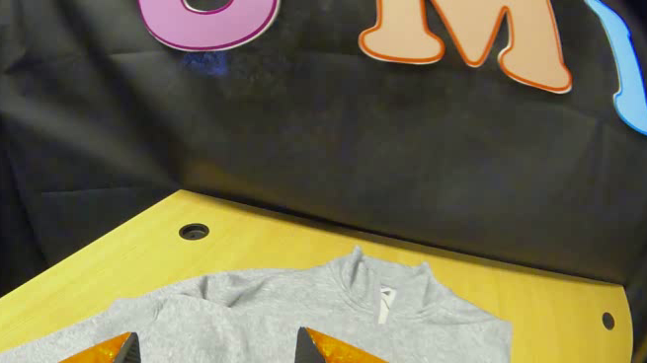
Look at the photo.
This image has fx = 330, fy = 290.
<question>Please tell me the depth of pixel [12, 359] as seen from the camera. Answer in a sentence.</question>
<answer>Measured from the camera, pixel [12, 359] is 14.9 centimeters away.</answer>
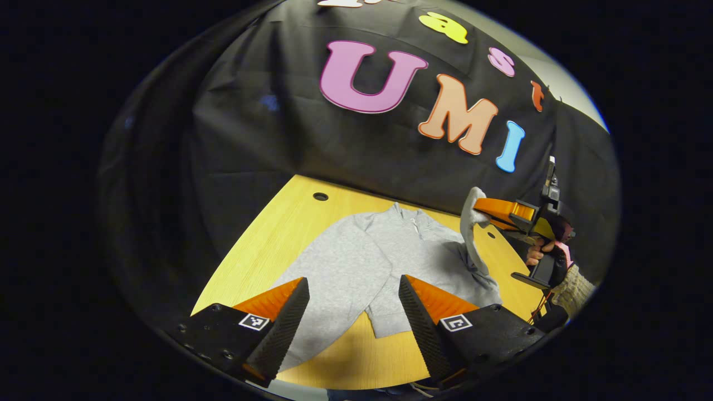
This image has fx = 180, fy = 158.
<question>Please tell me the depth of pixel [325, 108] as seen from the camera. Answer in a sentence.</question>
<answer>Measured from the camera, pixel [325, 108] is 49.6 centimeters away.</answer>
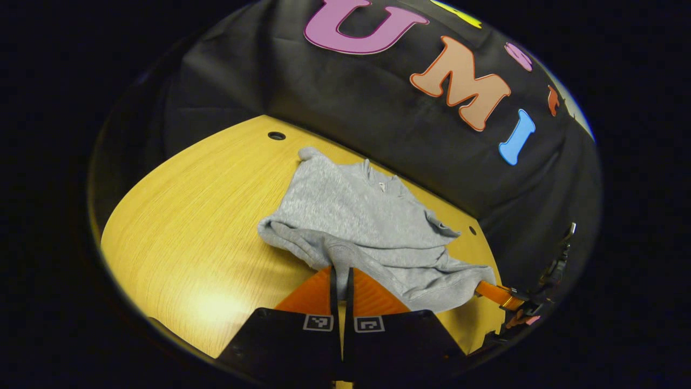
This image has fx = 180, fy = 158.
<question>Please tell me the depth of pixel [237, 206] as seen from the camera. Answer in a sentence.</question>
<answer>Measured from the camera, pixel [237, 206] is 22.7 centimeters away.</answer>
